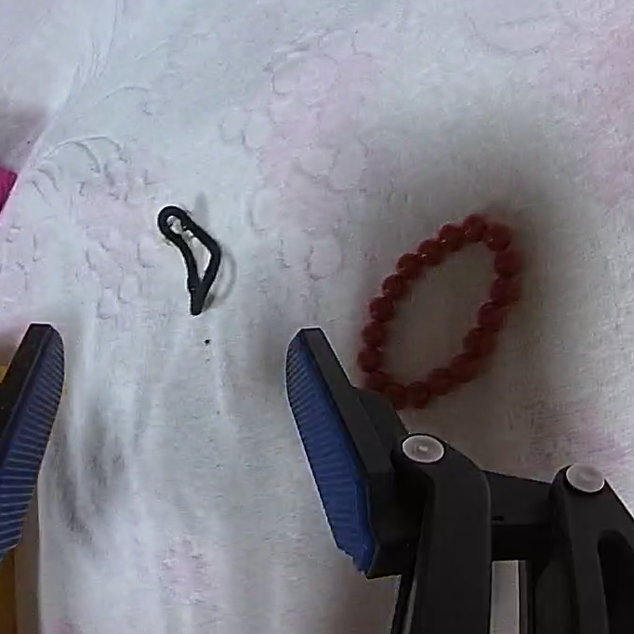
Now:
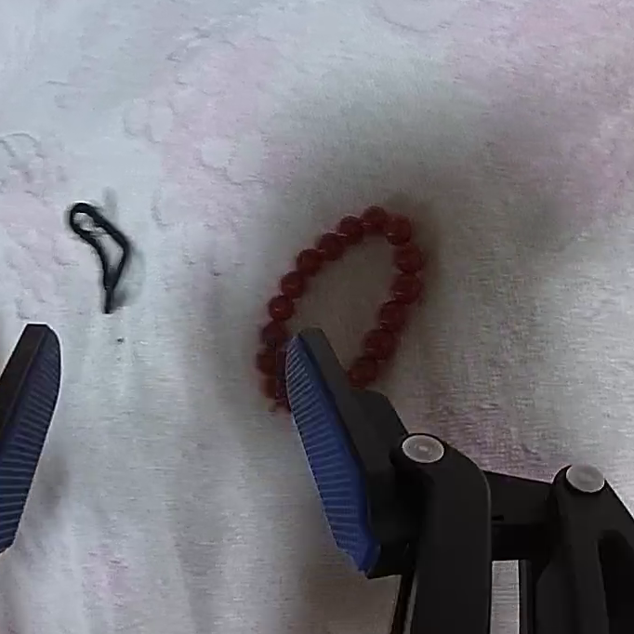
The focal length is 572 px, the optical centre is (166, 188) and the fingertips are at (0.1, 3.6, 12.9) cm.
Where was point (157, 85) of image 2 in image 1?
[255, 94]
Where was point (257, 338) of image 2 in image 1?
[357, 339]
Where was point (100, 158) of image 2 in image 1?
[192, 163]
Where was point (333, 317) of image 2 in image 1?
[431, 318]
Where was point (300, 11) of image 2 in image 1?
[400, 30]
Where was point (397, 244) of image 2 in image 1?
[496, 250]
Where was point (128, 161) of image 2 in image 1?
[222, 167]
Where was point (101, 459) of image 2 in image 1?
[187, 457]
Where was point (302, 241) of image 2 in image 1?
[404, 246]
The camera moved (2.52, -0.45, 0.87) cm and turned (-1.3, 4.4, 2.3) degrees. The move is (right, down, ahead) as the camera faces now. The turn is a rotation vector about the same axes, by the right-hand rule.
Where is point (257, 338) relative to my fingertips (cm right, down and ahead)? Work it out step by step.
In image 1: (357, 339)
Lens distortion: too large to triangulate
Depth by eye: about 19.9 cm
Right of the camera: about 3.3 cm
Down from the camera: about 5.4 cm
Offset = (right, down, depth) - fingertips = (3.3, 5.4, 19.9) - (0.1, 3.6, 12.9) = (3.2, 1.8, 7.0) cm
Between the fingers? no
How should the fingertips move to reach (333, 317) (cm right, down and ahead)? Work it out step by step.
In image 1: (431, 318)
Lens distortion: too large to triangulate
Depth by eye: about 17.6 cm
Right of the camera: about 5.4 cm
Down from the camera: about 4.2 cm
Offset = (right, down, depth) - fingertips = (5.4, 4.2, 17.6) - (0.1, 3.6, 12.9) = (5.3, 0.6, 4.7) cm
Between the fingers? no
